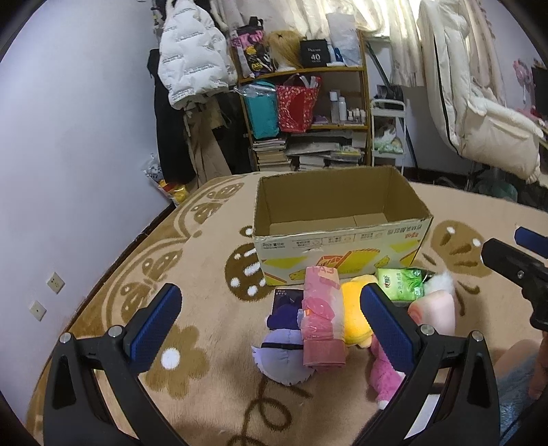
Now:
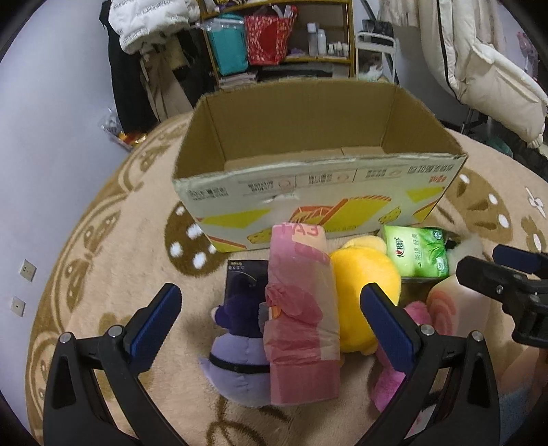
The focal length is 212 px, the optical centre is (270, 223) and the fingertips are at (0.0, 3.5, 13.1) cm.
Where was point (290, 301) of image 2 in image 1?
[316, 306]
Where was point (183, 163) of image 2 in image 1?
[256, 226]
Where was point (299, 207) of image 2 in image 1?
[323, 256]
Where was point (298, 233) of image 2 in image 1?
[321, 271]
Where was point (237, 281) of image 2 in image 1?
[283, 299]
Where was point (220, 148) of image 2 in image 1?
[268, 215]
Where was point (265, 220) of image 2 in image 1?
[302, 264]
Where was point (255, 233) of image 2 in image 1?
[294, 272]
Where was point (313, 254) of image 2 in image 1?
[330, 283]
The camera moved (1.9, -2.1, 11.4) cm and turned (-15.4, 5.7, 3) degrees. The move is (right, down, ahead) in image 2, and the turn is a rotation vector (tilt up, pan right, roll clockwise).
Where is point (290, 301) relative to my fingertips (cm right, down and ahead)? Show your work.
Same point in image 1: (316, 306)
Lens distortion: too large to triangulate
Depth by eye: about 12.7 cm
Right of the camera: about 1.2 cm
Down from the camera: about 4.9 cm
Offset = (right, down, depth) - fingertips = (1.2, 4.9, 12.7) - (0.0, 3.5, 13.1) = (1.2, 1.4, -0.4) cm
Is that point where the fingertips would close? maybe
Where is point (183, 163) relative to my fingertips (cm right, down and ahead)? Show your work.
Same point in image 1: (256, 226)
Lens distortion: too large to triangulate
Depth by eye: about 14.8 cm
Right of the camera: about -6.7 cm
Down from the camera: about -4.6 cm
Offset = (right, down, depth) - fingertips = (-6.7, -4.6, 14.8) - (0.0, 3.5, 13.1) = (-6.7, -8.1, 1.7) cm
Is that point where the fingertips would close? no
